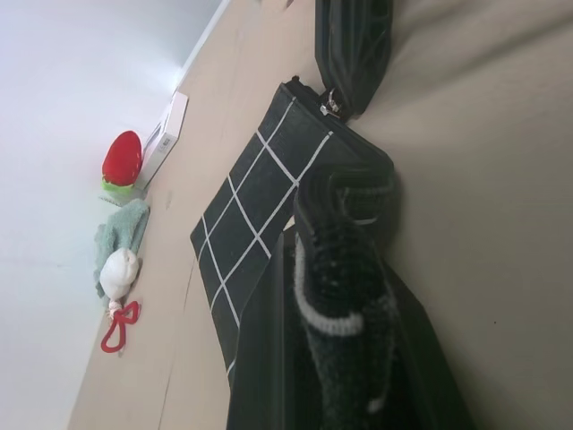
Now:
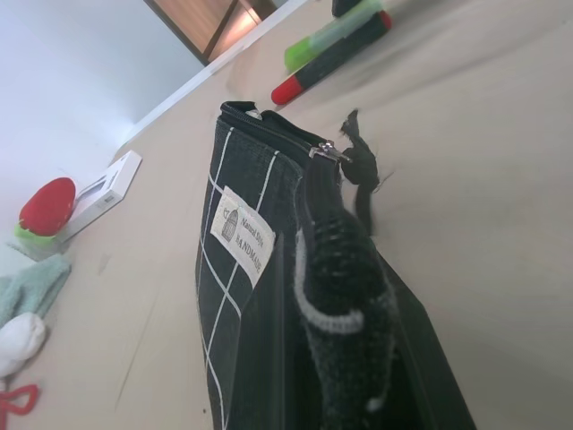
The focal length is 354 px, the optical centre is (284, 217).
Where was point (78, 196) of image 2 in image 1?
[144, 146]
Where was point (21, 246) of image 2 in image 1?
[112, 198]
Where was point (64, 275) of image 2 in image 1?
[145, 215]
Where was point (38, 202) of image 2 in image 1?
[112, 157]
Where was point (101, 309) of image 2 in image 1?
[171, 235]
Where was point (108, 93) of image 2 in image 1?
[150, 42]
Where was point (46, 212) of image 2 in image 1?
[120, 165]
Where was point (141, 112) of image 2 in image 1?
[185, 53]
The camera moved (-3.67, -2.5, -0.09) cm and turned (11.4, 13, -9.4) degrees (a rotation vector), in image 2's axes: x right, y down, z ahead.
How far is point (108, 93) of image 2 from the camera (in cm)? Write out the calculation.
Same point in image 1: (150, 42)
Lens distortion: small
With the camera's turn undone = (150, 42) rotated by (-11.4, -13, 9.4) degrees = (92, 83)
Parallax in x = 92 - 108 = -16 px
Pixels from centre = 92 - 284 = -192 px
Depth = (focal length * move right - pixels from centre * move ahead) / parallax = (354 * (-3.67) - (-192) * (-0.09)) / (-16) = (-1299.18 - 17.28) / (-16) = -1316.46 / (-16) = 82.3 cm
